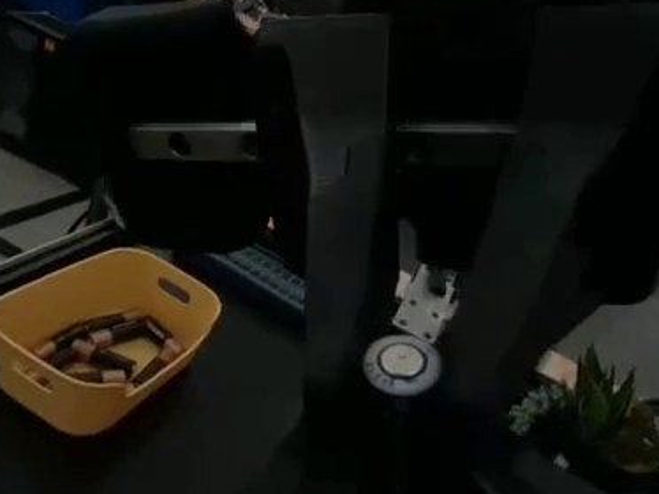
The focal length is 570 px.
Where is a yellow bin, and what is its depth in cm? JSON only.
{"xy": [124, 279], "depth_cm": 46.6}
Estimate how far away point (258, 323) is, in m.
0.55
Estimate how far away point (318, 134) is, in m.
0.11
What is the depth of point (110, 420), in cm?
37.4
